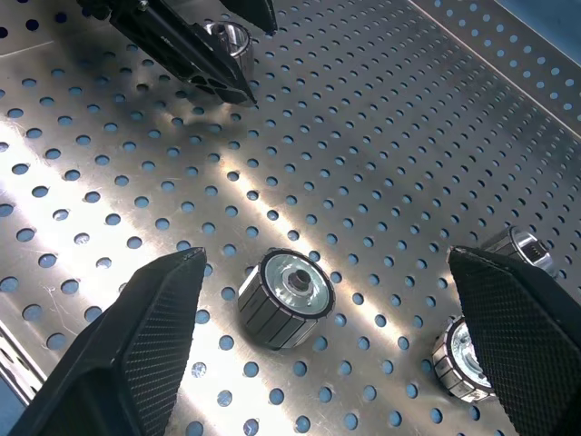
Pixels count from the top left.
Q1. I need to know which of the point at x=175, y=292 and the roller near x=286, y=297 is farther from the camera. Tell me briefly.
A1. It would be the roller near x=286, y=297.

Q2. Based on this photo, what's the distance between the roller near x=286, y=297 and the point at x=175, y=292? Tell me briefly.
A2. 2.8 inches

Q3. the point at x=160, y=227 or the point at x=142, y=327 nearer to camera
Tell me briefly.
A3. The point at x=142, y=327.

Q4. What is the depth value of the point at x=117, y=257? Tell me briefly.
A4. About 6.4 inches.

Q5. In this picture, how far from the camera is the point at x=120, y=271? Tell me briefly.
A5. 6.3 inches.

